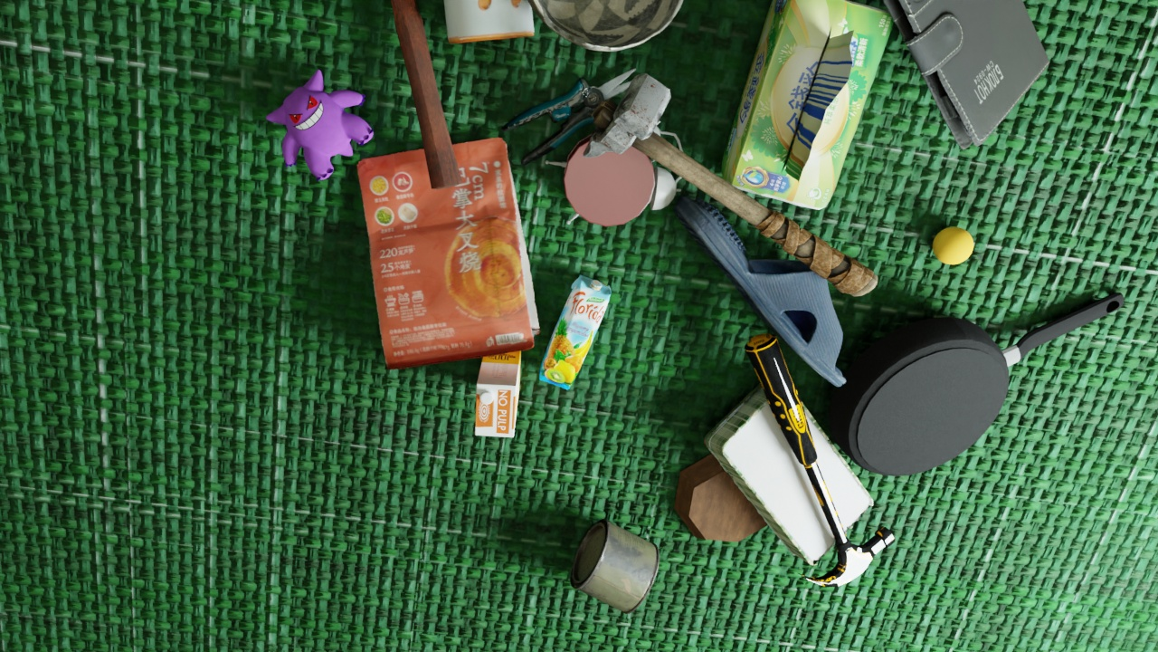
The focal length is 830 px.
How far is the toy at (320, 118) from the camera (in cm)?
83.2
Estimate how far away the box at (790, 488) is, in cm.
96.5
